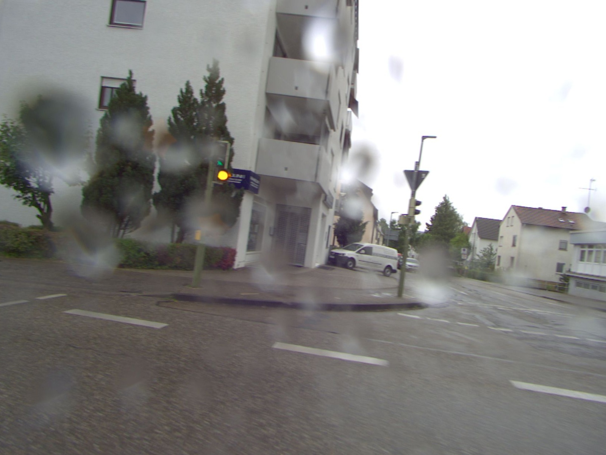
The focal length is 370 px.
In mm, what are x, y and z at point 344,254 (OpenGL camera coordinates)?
(2527, -1550, -22231)

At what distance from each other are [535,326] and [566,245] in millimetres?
45075

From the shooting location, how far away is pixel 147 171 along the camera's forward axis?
9.61 metres

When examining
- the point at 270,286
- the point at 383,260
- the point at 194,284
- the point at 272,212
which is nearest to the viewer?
the point at 194,284

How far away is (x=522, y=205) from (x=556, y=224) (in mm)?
5470

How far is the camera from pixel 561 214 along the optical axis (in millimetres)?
48395

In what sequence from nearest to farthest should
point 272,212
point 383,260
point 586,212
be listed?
point 272,212 → point 383,260 → point 586,212

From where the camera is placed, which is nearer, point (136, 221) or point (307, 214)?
point (136, 221)

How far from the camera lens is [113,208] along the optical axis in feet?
30.6

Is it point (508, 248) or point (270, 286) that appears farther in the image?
point (508, 248)

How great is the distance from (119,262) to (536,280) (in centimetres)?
5035

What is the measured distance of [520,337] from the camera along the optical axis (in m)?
7.63

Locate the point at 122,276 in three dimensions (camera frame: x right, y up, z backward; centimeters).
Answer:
(-385, -102, -827)

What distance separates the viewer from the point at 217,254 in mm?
10952

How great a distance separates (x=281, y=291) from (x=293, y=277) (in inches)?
124

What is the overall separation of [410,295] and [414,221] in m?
2.66

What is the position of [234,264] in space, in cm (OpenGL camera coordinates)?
(-218, -115, -1211)

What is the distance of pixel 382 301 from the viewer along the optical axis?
381 inches

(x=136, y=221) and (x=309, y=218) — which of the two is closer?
(x=136, y=221)

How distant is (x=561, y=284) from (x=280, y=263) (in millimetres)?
41551

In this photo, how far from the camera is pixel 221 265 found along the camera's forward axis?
11.3m

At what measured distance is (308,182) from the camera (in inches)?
537

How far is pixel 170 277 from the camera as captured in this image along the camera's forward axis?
8.88 metres
